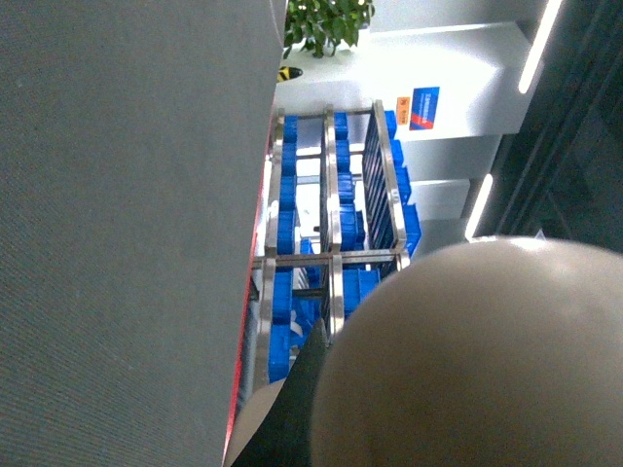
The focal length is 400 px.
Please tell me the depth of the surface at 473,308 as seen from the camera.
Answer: Looks like 7.0 centimetres.
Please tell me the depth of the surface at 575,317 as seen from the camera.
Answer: Looks like 6.5 centimetres.
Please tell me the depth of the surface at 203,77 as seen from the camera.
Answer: Looks like 52.5 centimetres.
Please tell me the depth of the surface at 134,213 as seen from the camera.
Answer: Looks like 32.5 centimetres.
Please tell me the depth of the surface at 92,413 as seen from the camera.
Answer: Looks like 25.5 centimetres.
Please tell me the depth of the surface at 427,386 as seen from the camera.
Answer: Looks like 6.7 centimetres.
